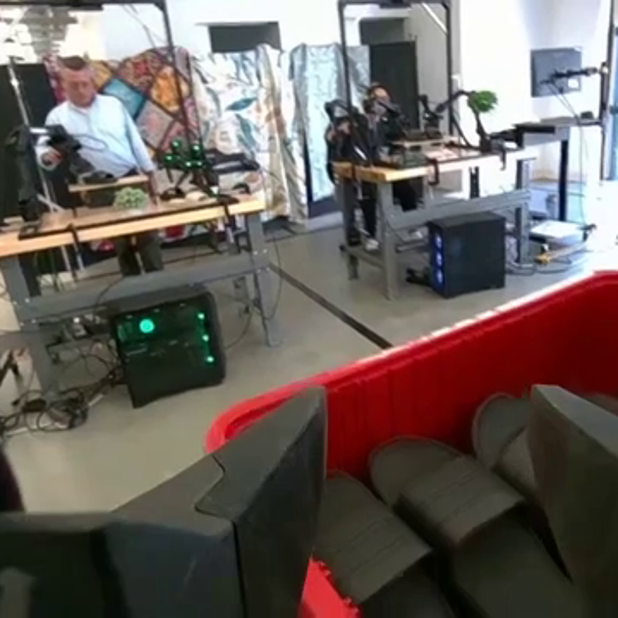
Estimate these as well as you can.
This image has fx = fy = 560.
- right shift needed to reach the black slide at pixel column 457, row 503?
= Yes.
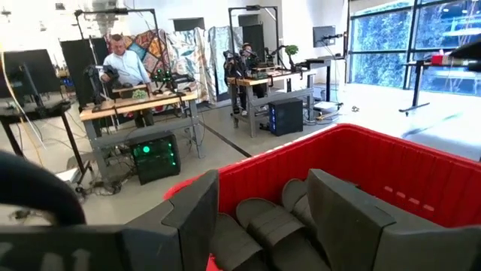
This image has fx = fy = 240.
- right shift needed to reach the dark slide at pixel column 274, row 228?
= Yes.
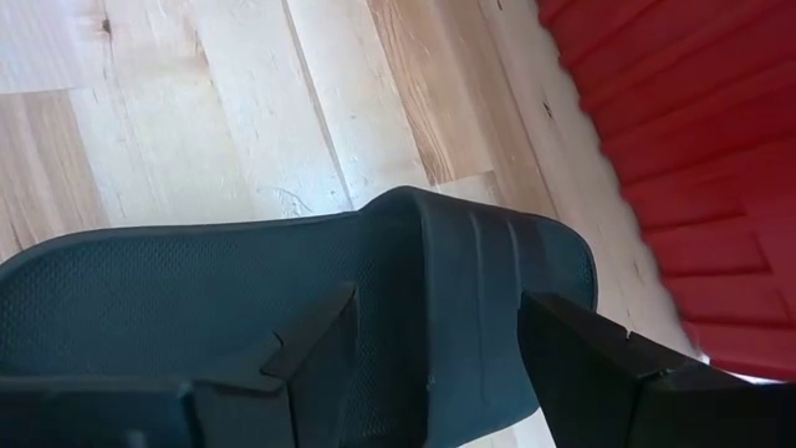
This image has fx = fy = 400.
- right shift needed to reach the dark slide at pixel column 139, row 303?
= No.
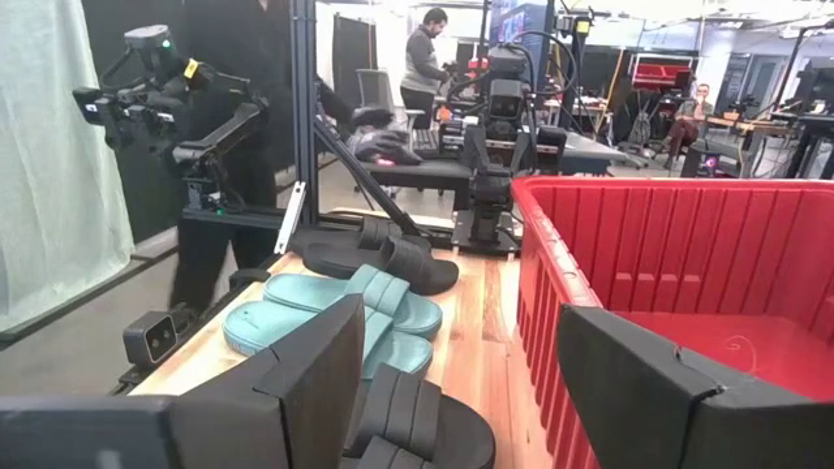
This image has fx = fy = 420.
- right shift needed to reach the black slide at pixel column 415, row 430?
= No.
